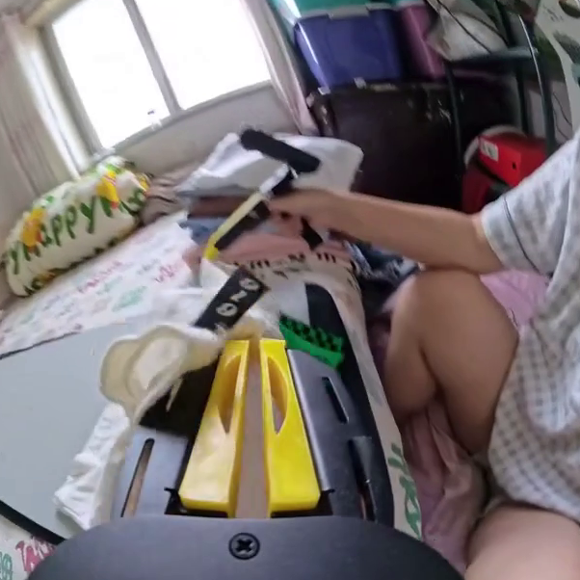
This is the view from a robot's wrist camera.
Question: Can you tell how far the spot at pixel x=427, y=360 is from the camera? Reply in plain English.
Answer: The range from the camera to the spot at pixel x=427, y=360 is 17.6 in.

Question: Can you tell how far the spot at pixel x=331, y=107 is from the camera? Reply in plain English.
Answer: The range from the camera to the spot at pixel x=331, y=107 is 39.1 in.

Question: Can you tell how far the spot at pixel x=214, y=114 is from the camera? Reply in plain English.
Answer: The range from the camera to the spot at pixel x=214, y=114 is 60.6 in.

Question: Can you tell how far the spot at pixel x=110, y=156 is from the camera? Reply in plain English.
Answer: The range from the camera to the spot at pixel x=110, y=156 is 63.4 in.

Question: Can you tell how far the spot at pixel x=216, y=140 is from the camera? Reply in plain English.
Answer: The range from the camera to the spot at pixel x=216, y=140 is 63.4 in.

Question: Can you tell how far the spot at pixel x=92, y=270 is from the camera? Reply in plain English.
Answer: The range from the camera to the spot at pixel x=92, y=270 is 43.0 in.

